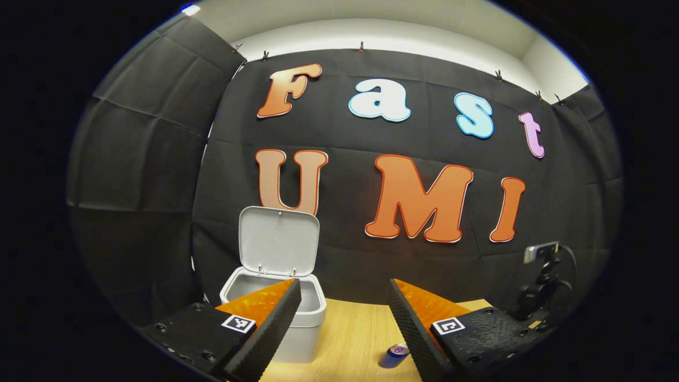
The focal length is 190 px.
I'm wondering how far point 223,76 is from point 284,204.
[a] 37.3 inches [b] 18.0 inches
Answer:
a
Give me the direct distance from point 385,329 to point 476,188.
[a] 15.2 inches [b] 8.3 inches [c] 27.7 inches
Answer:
c
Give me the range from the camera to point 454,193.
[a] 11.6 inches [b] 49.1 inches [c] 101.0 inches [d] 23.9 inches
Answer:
d
